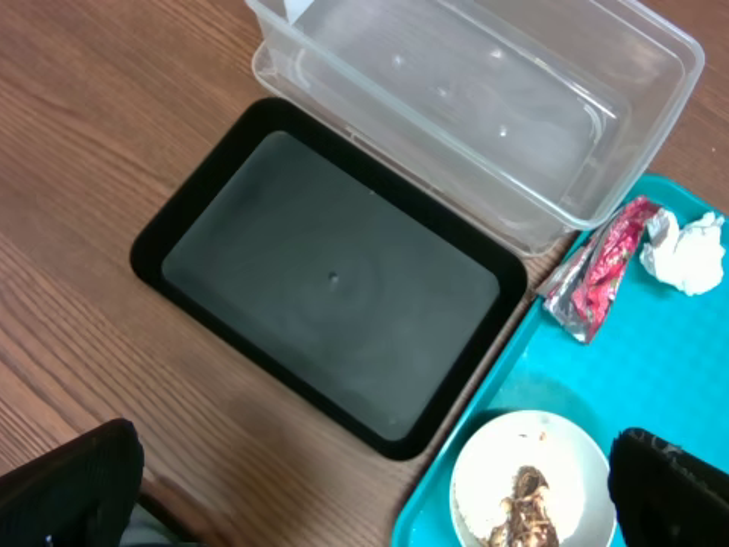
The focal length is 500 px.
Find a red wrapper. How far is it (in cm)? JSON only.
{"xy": [580, 287], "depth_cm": 40.3}
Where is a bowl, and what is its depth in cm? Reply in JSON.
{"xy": [530, 438], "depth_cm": 38.4}
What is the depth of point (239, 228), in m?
0.42
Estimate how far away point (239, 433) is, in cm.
38.5
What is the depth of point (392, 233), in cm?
42.5
